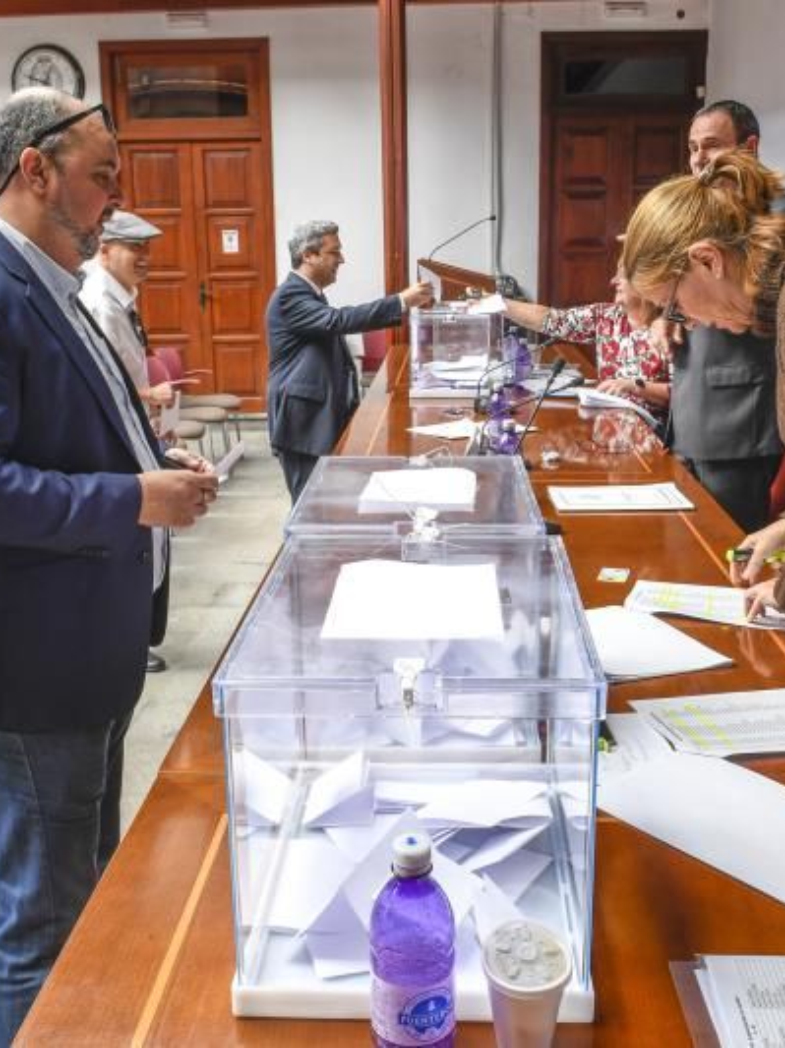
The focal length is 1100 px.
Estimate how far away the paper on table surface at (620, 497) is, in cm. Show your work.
Opposite edges: (550, 500), (687, 496)
Real size ≈ 32.3 cm
Apparent size = √((687 - 550)² + (500 - 496)²) = 137 px
Depth = focal length × real size / apparent size = 1100 × 32.3 / 137 = 259.3 cm
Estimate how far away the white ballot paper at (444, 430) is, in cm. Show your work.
Opposite edges: (409, 431), (478, 425)
Real size ≈ 21.5 cm
Apparent size = √((478 - 409)² + (431 - 425)²) = 69 px
Depth = focal length × real size / apparent size = 1100 × 21.5 / 69 = 342.8 cm
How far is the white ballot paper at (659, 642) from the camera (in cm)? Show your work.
Opposite edges: (605, 674), (729, 658)
Real size ≈ 19.5 cm
Apparent size = √((729 - 605)² + (674 - 658)²) = 125 px
Depth = focal length × real size / apparent size = 1100 × 19.5 / 125 = 171.6 cm
